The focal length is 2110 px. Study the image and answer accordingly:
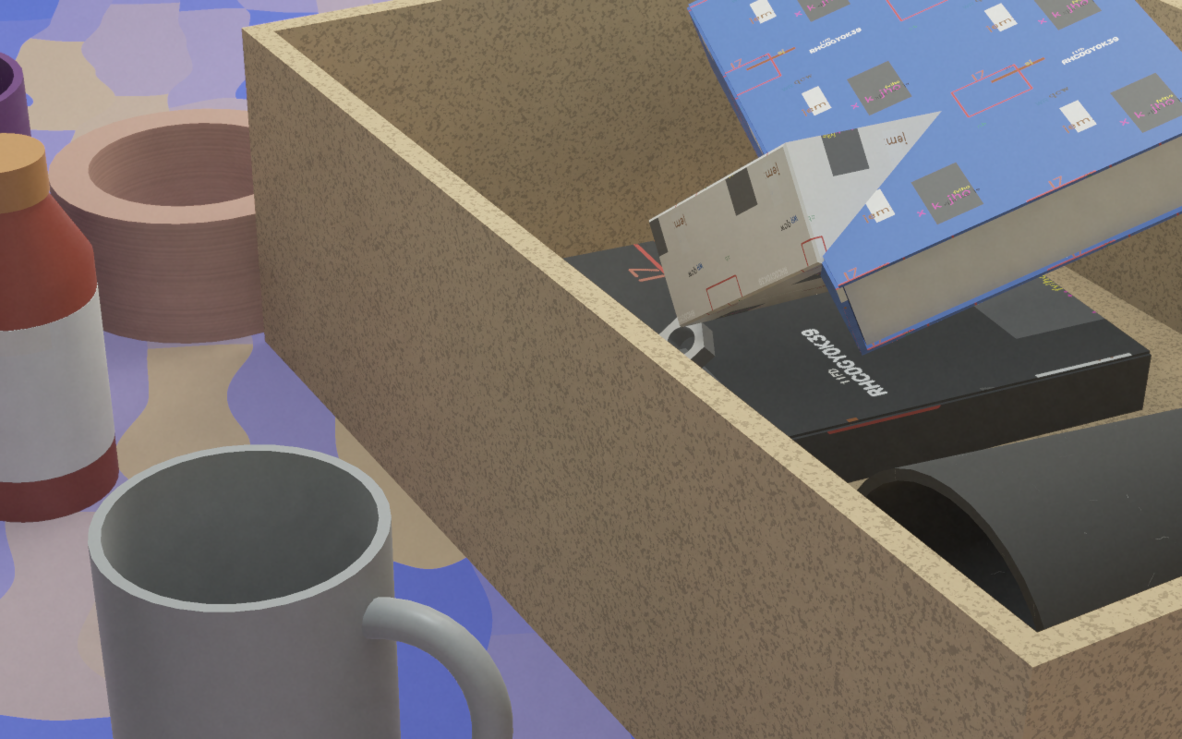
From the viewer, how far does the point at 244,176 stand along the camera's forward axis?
827mm

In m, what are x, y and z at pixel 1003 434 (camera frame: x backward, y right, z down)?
(-0.701, 0.137, 0.022)

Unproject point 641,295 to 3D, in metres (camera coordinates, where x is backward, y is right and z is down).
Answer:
(-0.745, 0.018, -0.026)

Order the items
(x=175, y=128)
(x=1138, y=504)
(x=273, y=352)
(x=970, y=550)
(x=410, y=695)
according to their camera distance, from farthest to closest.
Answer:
(x=175, y=128)
(x=273, y=352)
(x=410, y=695)
(x=970, y=550)
(x=1138, y=504)

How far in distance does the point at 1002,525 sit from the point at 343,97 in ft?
0.916

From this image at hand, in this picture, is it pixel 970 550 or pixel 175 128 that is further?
pixel 175 128

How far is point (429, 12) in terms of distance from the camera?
2.402 feet

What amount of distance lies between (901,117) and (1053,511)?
0.202 m

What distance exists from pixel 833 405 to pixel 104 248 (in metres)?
0.267

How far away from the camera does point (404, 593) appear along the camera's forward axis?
0.631m

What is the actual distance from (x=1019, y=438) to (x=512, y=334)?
0.210m

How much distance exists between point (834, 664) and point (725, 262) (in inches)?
8.12

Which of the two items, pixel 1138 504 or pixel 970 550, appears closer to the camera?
pixel 1138 504

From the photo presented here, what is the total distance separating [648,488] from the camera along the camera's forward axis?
0.530m

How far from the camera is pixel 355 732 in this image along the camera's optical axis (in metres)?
0.512

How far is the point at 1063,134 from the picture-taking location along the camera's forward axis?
1.997ft

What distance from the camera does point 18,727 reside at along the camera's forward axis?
0.575 metres

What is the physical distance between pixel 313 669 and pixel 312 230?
234 millimetres

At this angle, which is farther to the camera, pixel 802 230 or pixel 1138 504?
pixel 802 230

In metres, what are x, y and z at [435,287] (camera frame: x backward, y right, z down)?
(-0.618, -0.046, -0.024)

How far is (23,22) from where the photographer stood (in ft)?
3.438

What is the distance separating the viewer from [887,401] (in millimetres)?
683

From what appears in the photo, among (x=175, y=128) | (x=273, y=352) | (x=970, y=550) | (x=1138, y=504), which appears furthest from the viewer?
(x=175, y=128)
